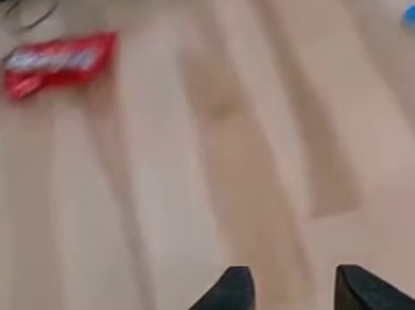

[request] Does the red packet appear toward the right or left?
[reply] Left
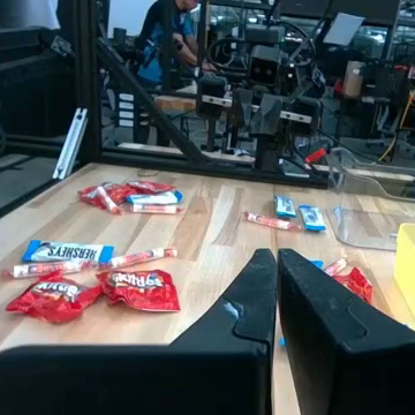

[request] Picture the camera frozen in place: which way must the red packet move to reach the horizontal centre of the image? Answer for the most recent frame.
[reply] Right
